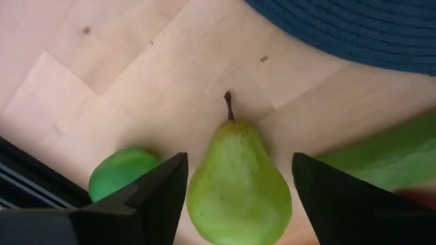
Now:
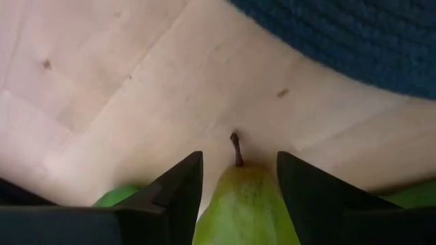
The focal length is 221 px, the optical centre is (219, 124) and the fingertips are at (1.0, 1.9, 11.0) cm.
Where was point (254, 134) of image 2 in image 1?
[242, 93]
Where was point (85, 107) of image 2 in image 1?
[110, 69]
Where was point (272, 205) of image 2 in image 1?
[257, 154]
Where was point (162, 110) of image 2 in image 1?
[172, 73]
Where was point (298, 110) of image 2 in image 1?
[274, 73]
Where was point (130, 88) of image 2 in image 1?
[150, 52]
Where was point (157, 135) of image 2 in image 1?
[166, 95]
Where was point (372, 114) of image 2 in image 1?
[326, 76]
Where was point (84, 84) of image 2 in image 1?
[113, 48]
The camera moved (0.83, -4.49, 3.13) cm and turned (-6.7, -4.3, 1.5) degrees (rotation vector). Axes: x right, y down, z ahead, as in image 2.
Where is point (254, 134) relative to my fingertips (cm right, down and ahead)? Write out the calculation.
Match in image 1: (242, 93)
Lens distortion: small
Without the rotation = (242, 93) rotated by (6.7, 4.3, -1.5) degrees = (259, 65)
Parallax in y = 65 - 134 = -69 px
Pixels from centre = 65 - 124 = -59 px
Depth = (focal length · move down - pixels from centre · move ahead) / parallax = (221 · (-4.49) - (-59) · 3.13) / (-69) = (-992.29 - (-184.67)) / (-69) = -807.62 / (-69) = 11.7 cm
Right of the camera = (x - centre x) · depth / focal length = (254 - 219) · 11.7 / 221 = 1.9 cm
Down from the camera = (y - centre y) · depth / focal length = (134 - 124) · 11.7 / 221 = 0.5 cm
From the fingertips = (right, down, depth) - fingertips = (1.9, 0.5, 11.7) - (1.0, 1.9, 11.0) = (0.9, -1.4, 0.7) cm
Between the fingers? maybe
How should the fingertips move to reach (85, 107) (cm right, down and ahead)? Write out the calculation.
Match in image 1: (110, 69)
Lens distortion: small
Without the rotation = (110, 69) rotated by (6.7, 4.3, -1.5) degrees = (125, 46)
Parallax in y = 46 - 107 = -61 px
Pixels from centre = 46 - 124 = -78 px
Depth = (focal length · move down - pixels from centre · move ahead) / parallax = (221 · (-4.49) - (-78) · 3.13) / (-61) = (-992.29 - (-244.14)) / (-61) = -748.15 / (-61) = 12.3 cm
Right of the camera = (x - centre x) · depth / focal length = (85 - 219) · 12.3 / 221 = -7.5 cm
Down from the camera = (y - centre y) · depth / focal length = (107 - 124) · 12.3 / 221 = -0.9 cm
From the fingertips = (right, down, depth) - fingertips = (-7.5, -0.9, 12.3) - (1.0, 1.9, 11.0) = (-8.5, -2.8, 1.3) cm
Between the fingers? no
